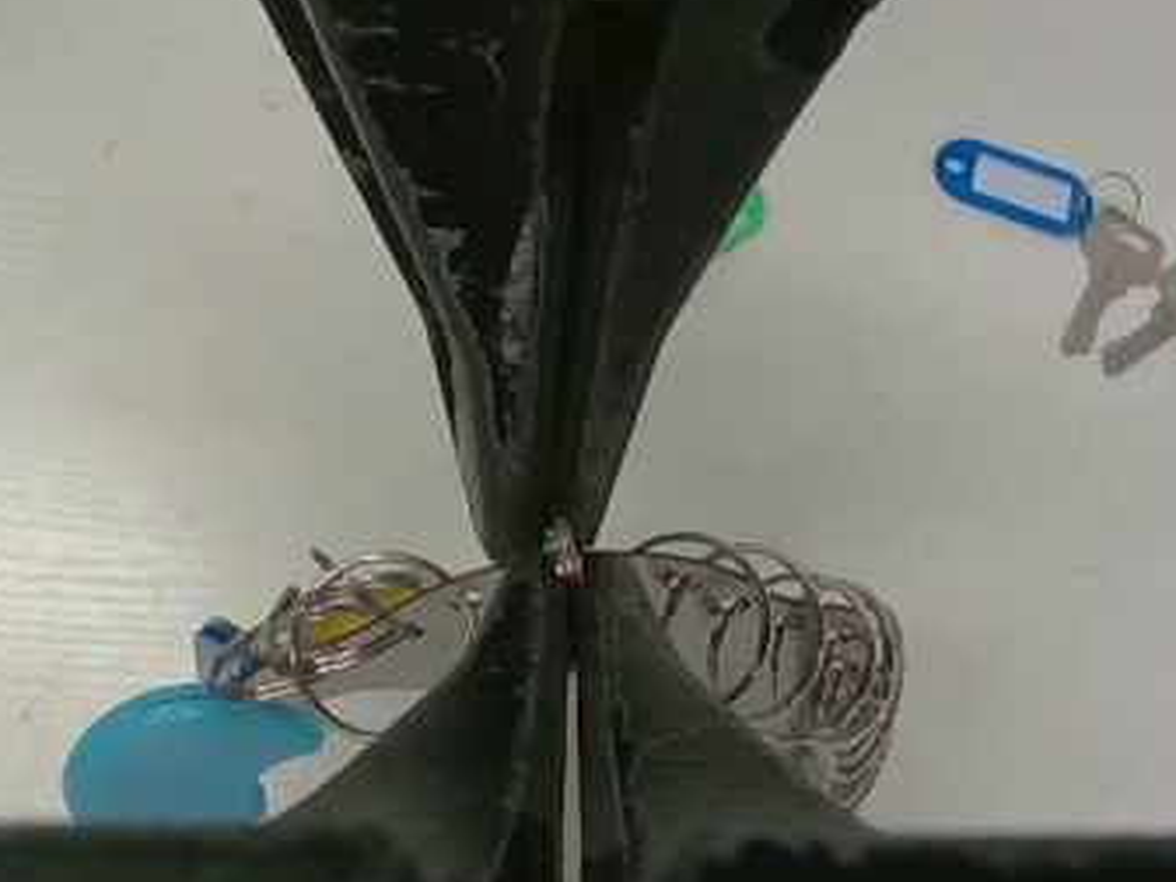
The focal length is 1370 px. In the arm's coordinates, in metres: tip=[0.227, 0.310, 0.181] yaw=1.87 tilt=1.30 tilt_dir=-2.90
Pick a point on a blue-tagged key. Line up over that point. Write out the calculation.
Blue-tagged key: at (1002, 183)
Going straight down, the gripper lands at: (434, 801)
Offset right in the image ≈ 0.157 m
Offset up in the image ≈ 0.178 m
Image right, in the arm's axes = (cos(yaw), sin(yaw)) = (cos(1.87), sin(1.87)) = (-0.295, 0.956)
Image up, in the arm's axes = (-sin(yaw), cos(yaw)) = (-0.956, -0.295)
Move = offset right * image right + offset up * image up = 0.157 * (-0.295, 0.956) + 0.178 * (-0.956, -0.295) = (-0.216, 0.098) m
New position = tip + move = (0.227, 0.310) + (-0.216, 0.098) = (0.011, 0.408) m
Length of the move = sqrt((-0.216)^2 + 0.098^2) = 0.237 m
Lined up already (within 0.02 m)? 0.237 >= 0.02, so no
